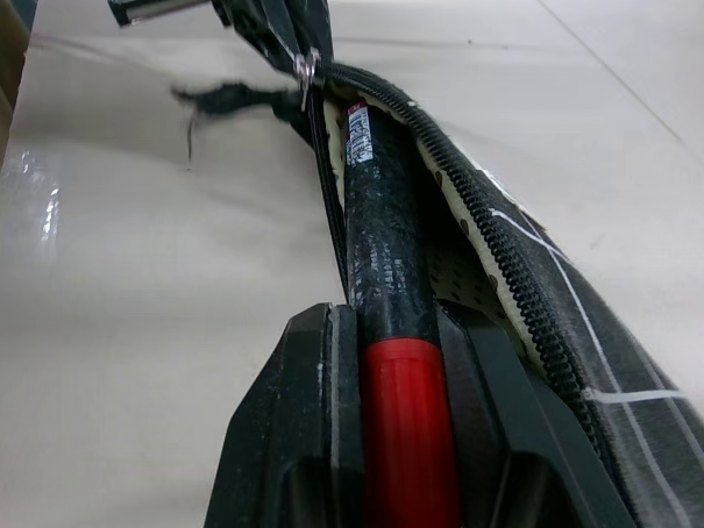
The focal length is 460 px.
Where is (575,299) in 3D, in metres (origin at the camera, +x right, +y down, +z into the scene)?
(0.042, 0.007, 0.088)

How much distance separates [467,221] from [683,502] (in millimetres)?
61

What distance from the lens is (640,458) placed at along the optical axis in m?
0.070

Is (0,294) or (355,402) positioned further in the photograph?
(0,294)

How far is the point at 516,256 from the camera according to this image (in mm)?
90

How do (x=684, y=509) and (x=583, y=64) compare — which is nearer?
(x=684, y=509)

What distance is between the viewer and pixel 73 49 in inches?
11.73

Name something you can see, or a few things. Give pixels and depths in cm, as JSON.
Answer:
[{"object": "red marker", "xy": [393, 375], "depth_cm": 7.4}]

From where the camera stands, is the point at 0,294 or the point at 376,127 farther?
the point at 0,294

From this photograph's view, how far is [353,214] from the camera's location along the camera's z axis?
0.380 ft

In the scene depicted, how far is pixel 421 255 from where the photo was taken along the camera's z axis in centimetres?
10.3

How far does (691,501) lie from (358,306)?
60mm

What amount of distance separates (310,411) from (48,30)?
1.201 ft

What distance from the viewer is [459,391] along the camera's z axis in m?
0.071

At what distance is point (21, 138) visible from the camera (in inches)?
9.66

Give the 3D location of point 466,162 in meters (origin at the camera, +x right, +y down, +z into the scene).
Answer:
(0.028, -0.025, 0.113)

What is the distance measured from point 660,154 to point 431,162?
0.259 metres

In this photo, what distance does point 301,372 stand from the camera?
67 millimetres
